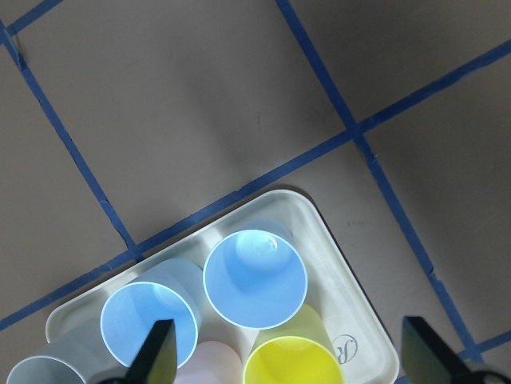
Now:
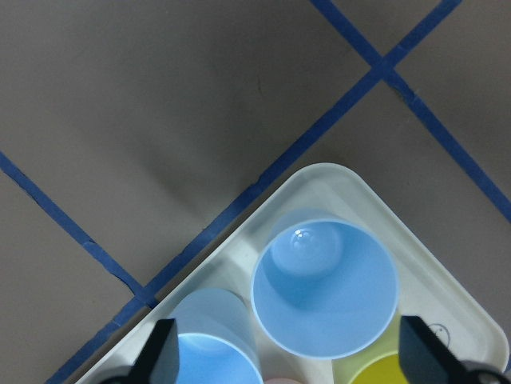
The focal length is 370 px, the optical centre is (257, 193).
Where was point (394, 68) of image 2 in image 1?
[364, 134]
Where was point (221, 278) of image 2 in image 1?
[194, 254]
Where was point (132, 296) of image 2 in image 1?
[126, 249]
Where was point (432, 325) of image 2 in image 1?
[345, 335]
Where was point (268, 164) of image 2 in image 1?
[251, 179]
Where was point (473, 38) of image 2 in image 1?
[430, 126]
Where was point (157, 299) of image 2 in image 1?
[144, 256]
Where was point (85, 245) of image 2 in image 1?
[102, 202]
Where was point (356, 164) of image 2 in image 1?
[317, 197]
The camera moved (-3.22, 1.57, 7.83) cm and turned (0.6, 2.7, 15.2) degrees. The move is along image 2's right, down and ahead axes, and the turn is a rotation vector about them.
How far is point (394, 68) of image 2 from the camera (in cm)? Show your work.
Match in image 1: (364, 134)
Lens distortion: small
Without the rotation = (364, 134) rotated by (-0.6, -2.7, -15.2) degrees = (327, 115)
Shift in x = 327 - 394 = -67 px
Pixels from centre = 327 - 257 = 70 px
Depth = (focal length · move right - pixels from centre · move ahead) / shift = (370 · (-3.22) - 70 · 7.83) / (-67) = (-1191.4 - 548.1) / (-67) = -1739.5 / (-67) = 26.0 cm
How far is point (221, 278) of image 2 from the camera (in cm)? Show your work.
Match in image 1: (194, 254)
Lens distortion: small
Without the rotation = (194, 254) rotated by (-0.6, -2.7, -15.2) degrees = (195, 275)
Shift in x = 195 - 221 = -26 px
Pixels from centre = 195 - 257 = -62 px
Depth = (focal length · move right - pixels from centre · move ahead) / shift = (370 · (-3.22) - (-62) · 7.83) / (-26) = (-1191.4 - (-485.46)) / (-26) = -705.94 / (-26) = 27.2 cm
